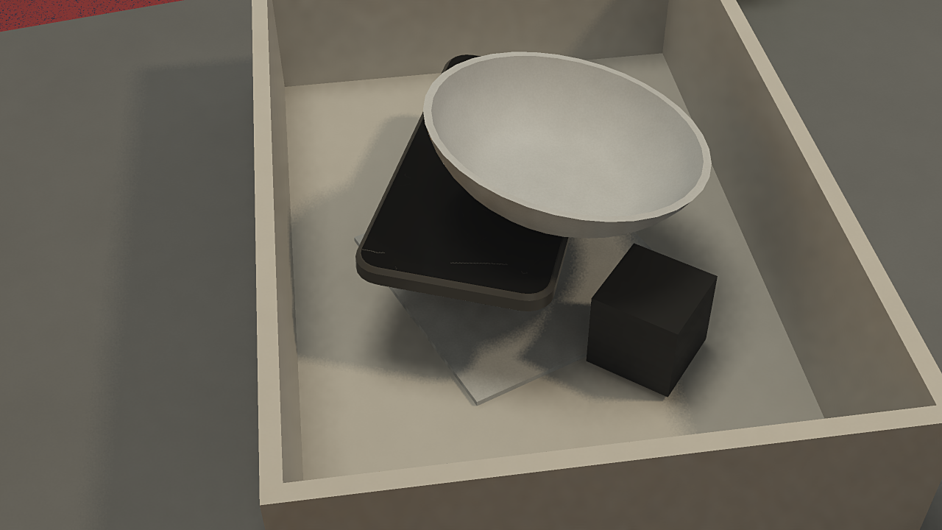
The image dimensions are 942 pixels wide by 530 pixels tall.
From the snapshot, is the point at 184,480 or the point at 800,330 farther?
the point at 800,330

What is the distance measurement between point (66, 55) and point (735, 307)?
0.359 meters

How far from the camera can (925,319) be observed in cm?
47.6

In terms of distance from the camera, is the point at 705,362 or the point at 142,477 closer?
the point at 142,477

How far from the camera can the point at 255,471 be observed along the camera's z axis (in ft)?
1.399

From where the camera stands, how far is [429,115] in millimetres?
434

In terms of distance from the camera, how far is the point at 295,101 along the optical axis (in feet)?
1.895

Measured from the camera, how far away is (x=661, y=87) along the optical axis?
582 millimetres

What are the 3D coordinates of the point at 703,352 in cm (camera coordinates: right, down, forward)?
(8.8, 3.3, 46.0)

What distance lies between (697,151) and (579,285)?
0.073 meters

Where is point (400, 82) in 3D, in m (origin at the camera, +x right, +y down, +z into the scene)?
(-0.034, -0.088, 0.588)

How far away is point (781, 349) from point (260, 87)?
222 mm

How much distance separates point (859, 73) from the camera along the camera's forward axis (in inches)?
23.39

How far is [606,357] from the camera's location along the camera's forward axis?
1.466 ft

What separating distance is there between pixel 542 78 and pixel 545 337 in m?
0.104

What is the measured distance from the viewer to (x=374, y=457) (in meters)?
0.426

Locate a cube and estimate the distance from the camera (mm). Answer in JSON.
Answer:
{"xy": [650, 319], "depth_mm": 424}

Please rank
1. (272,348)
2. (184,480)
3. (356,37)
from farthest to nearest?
(356,37), (184,480), (272,348)
